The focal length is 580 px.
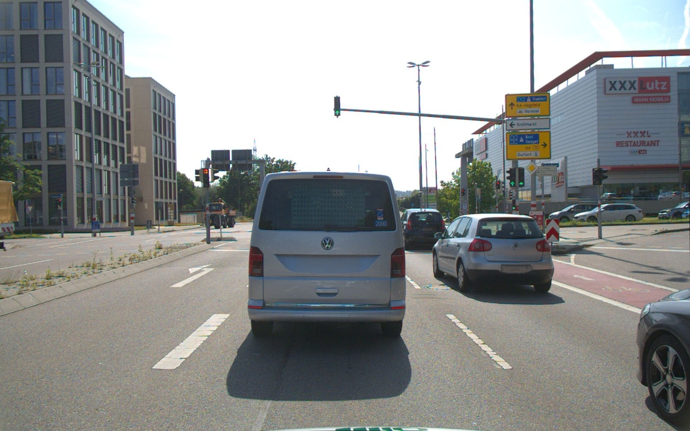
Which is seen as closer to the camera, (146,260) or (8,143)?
(146,260)

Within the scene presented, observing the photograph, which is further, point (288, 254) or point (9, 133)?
point (9, 133)

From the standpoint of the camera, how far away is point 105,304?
30.9ft

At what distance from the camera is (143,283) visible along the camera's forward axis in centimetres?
1222

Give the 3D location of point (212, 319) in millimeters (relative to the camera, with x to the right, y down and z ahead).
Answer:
(-1942, 1449, 8191)

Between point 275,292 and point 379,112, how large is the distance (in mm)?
20574

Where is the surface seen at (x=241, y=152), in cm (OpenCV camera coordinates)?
(-978, -508, 5191)

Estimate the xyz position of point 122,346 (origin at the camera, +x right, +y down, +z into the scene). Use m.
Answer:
(-2.55, 1.43, 6.47)

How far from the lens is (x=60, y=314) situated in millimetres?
8529

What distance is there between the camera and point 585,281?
12.8m

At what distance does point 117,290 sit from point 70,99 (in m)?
62.6

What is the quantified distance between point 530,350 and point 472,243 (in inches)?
172

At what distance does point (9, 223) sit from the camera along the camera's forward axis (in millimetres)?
18910

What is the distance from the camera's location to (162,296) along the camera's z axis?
406 inches

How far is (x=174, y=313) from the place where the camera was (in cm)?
859

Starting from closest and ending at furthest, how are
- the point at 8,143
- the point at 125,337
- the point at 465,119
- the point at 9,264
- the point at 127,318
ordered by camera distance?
1. the point at 125,337
2. the point at 127,318
3. the point at 9,264
4. the point at 465,119
5. the point at 8,143

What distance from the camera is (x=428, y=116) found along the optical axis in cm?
2612

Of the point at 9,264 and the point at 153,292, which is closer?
the point at 153,292

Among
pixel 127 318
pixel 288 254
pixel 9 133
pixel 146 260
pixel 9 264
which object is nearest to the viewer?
pixel 288 254

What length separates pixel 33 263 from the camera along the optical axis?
18.5 meters

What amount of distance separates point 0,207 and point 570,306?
677 inches

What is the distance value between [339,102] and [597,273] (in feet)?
47.7

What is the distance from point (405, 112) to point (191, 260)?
493 inches
